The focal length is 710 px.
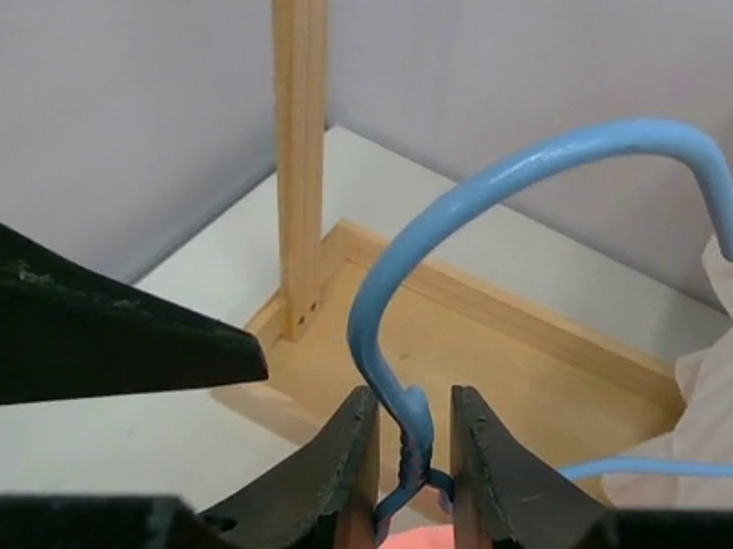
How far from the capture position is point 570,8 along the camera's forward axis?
0.679m

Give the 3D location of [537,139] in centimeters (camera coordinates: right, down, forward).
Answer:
(19.5, -15.7, 79.7)

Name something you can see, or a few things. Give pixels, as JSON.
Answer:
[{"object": "light-blue hanger", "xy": [546, 159]}]

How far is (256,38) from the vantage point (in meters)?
0.807

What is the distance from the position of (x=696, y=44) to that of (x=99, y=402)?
0.632 meters

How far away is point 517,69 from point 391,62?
167 mm

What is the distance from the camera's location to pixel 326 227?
0.818 meters

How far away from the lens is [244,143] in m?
0.885

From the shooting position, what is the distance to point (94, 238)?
757 mm

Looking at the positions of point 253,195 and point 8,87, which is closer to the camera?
point 8,87

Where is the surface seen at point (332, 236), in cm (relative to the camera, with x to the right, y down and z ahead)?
(-3.4, -4.4, 74.9)

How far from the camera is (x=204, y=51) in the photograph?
749mm

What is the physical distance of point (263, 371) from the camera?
153 mm

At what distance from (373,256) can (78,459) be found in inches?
13.40

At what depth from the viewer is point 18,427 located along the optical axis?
0.638 meters
